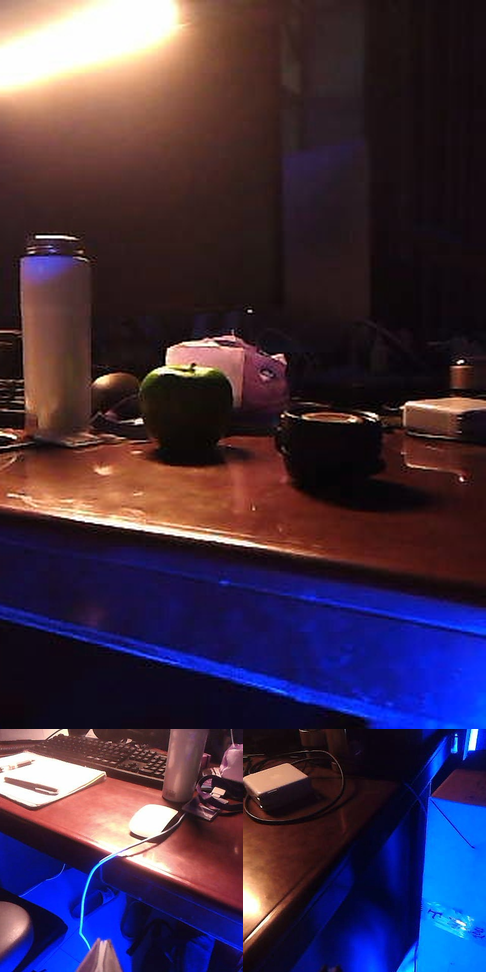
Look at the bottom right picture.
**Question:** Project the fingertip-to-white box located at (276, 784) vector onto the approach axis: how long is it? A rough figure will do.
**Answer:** 13 inches

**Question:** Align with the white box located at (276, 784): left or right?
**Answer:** left

